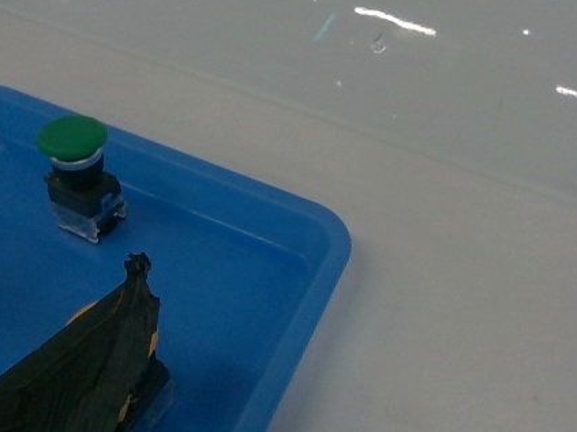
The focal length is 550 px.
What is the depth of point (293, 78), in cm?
50.7
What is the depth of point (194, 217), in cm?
37.6
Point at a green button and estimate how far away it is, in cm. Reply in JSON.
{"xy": [72, 138], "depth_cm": 30.8}
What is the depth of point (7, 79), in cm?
48.0
